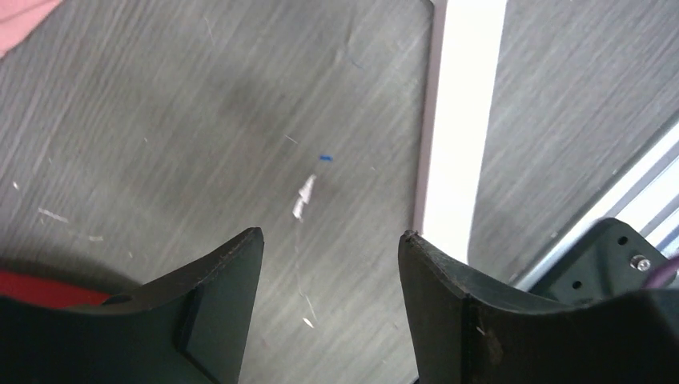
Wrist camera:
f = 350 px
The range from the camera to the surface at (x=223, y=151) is 19.8 cm.
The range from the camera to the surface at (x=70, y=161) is 19.4 cm.
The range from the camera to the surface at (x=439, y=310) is 9.3 cm.
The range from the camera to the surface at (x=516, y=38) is 19.1 cm.
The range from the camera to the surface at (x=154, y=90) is 18.6 cm.
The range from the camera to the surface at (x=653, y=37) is 19.6 cm.
